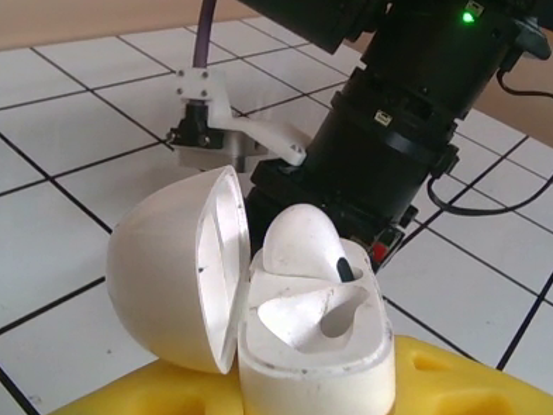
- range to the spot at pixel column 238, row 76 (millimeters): 599
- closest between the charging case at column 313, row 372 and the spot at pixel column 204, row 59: charging case at column 313, row 372
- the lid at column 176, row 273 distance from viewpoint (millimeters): 65
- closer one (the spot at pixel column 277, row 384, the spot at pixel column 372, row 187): spot at pixel column 277, row 384
